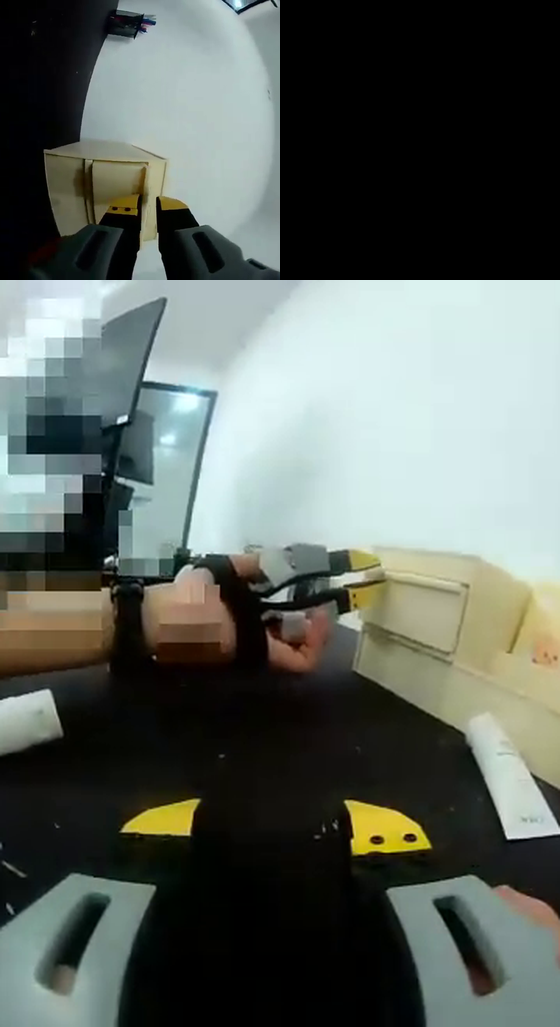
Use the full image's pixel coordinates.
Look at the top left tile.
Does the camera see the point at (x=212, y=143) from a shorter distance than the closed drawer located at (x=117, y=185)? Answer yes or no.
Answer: No.
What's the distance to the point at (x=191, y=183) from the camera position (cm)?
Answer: About 41.2 centimeters.
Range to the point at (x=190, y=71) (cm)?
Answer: About 38.8 centimeters.
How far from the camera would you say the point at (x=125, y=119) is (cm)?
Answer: About 34.0 centimeters.
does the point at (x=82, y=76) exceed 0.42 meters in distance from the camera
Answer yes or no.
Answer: No.
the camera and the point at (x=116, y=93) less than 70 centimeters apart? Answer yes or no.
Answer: Yes.
